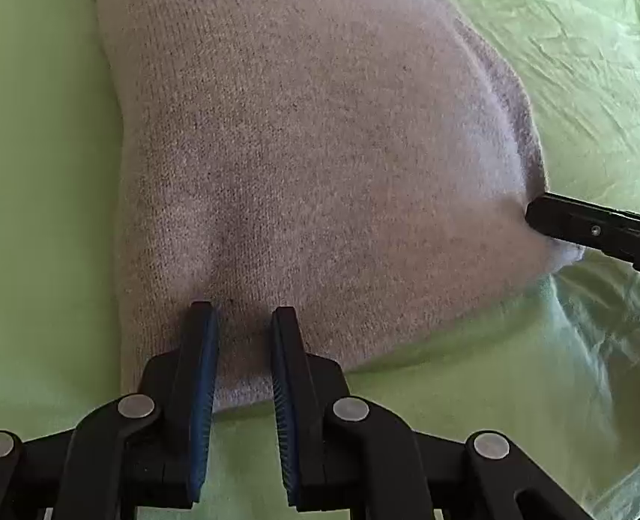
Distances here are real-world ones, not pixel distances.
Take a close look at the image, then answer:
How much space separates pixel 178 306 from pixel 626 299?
23.9 cm

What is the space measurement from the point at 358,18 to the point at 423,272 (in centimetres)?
10.3

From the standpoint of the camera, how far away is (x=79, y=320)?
0.12 meters

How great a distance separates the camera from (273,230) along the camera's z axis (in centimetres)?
12.9

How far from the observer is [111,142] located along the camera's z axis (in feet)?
0.50

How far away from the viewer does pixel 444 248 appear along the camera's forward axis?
0.16 m

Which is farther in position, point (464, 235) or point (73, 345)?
point (464, 235)

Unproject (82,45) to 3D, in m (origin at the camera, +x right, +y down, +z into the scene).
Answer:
(-0.104, -0.094, 0.168)

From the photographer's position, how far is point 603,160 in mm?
291

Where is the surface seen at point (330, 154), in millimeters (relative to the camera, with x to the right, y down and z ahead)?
(4, -33, 143)

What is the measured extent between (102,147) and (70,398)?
91 mm

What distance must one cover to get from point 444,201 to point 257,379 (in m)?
0.09

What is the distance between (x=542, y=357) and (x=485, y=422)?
0.05 metres

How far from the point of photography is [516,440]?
0.538 ft

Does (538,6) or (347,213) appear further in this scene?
(538,6)

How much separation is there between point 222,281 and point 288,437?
5.3 centimetres

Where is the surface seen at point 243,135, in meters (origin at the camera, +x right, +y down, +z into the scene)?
(-0.022, -0.036, 0.129)

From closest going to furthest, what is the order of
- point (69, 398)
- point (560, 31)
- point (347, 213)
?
point (69, 398), point (347, 213), point (560, 31)

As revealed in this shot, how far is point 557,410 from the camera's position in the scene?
176 millimetres

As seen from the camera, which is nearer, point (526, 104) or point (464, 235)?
point (464, 235)

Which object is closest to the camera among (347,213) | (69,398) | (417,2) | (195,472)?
(195,472)

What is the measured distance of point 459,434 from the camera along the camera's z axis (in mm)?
158

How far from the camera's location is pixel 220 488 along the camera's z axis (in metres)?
0.11
